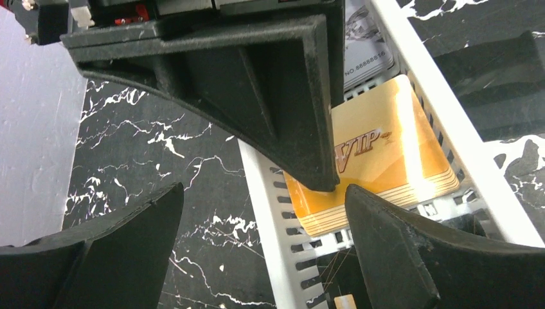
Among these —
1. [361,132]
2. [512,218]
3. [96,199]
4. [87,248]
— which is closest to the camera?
[87,248]

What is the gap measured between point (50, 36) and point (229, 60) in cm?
11.3

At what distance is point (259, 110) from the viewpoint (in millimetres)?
110

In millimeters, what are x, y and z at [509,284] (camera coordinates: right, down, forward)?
(46, 24, 52)

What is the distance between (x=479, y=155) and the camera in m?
0.107

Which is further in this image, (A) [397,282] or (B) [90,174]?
(B) [90,174]

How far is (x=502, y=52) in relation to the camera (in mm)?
141

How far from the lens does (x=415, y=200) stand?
0.451ft

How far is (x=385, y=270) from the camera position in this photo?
3.92 inches

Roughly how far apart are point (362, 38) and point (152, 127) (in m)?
0.225

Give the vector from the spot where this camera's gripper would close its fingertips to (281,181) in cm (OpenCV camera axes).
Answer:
(1.1, -0.3, 1.9)

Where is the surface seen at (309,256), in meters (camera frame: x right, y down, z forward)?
(0.024, 0.056, 0.158)

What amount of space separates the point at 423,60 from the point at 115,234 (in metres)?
0.142

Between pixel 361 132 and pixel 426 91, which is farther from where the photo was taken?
pixel 361 132

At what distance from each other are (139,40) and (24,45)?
0.393m

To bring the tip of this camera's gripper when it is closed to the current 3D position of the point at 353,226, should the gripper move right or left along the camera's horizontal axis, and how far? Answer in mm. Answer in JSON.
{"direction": "right", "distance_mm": 45}

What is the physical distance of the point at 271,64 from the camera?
9.8 cm

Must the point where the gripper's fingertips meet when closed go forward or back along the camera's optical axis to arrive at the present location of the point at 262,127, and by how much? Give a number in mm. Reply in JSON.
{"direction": "back", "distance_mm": 33}

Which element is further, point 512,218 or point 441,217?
point 441,217

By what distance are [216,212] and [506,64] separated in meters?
0.206

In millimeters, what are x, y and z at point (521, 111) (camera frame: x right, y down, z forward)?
(123, -22, 132)

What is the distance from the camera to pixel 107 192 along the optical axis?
1.066 feet

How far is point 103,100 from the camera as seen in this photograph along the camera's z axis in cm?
37.5

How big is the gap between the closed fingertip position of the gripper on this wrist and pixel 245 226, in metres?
0.068

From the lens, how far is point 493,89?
0.140 metres

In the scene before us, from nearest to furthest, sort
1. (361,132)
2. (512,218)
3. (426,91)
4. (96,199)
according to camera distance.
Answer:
1. (512,218)
2. (426,91)
3. (361,132)
4. (96,199)

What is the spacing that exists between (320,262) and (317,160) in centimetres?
7.6
